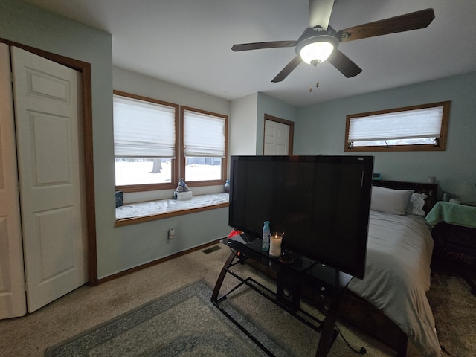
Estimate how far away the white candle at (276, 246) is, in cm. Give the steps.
Opposite edges: (277, 232), (274, 257)
Actual size: about 19.1 cm
Size in the image = sqrt((277 - 274)^2 + (257 - 232)^2) = 25 px
Focal length: about 190 px
Depth = focal length * actual size / size in the image = 190 * 19.1 / 25 = 145.2 cm
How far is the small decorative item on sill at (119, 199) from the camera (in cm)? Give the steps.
Opposite edges: (118, 191), (119, 206)
Actual size: about 22.4 cm
Size in the image = sqrt((119 - 118)^2 + (206 - 191)^2) = 15 px
Depth = focal length * actual size / size in the image = 190 * 22.4 / 15 = 283.7 cm
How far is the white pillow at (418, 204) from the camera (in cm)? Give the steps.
Opposite edges: (418, 193), (416, 215)
Actual size: about 31.1 cm
Size in the image = sqrt((418 - 416)^2 + (215 - 193)^2) = 22 px
Depth = focal length * actual size / size in the image = 190 * 31.1 / 22 = 268.6 cm
